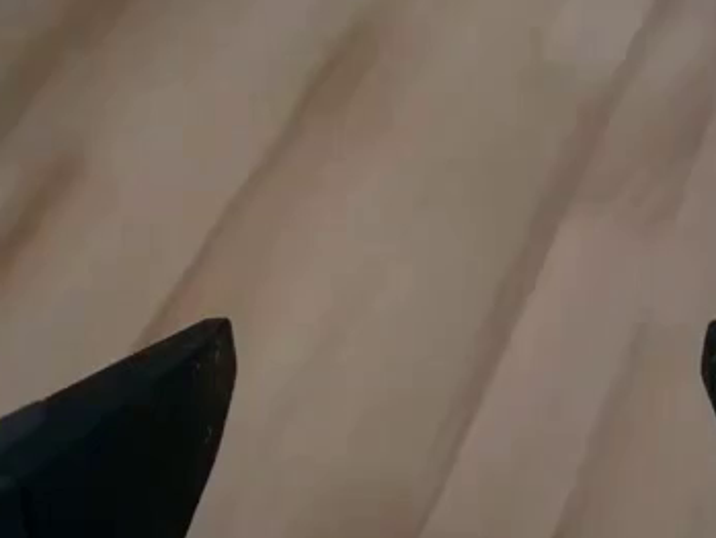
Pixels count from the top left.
Q: Is the spot at (48,282) less than 10 centimetres away from where the picture was taken? True or false?
A: false
Q: Not the pixel distance, the real one: how far is the spot at (48,282) from the spot at (181,52)?
A: 13.3 centimetres
Q: How distant is the spot at (409,313) from the spot at (399,259)?
A: 2.6 centimetres
Q: which is deeper the spot at (706,37) or the spot at (483,292)
A: the spot at (706,37)
Q: How far is the spot at (421,253) away from the spot at (706,37)?
A: 20.7 centimetres
Q: Depth of the spot at (181,52) from the viewer?
A: 34.6 centimetres
Q: How far back from the lens is the spot at (421,253)?
A: 30.5 centimetres
Q: Find out if the spot at (399,259) is farther than 53 centimetres from the camera
True or false?
A: false
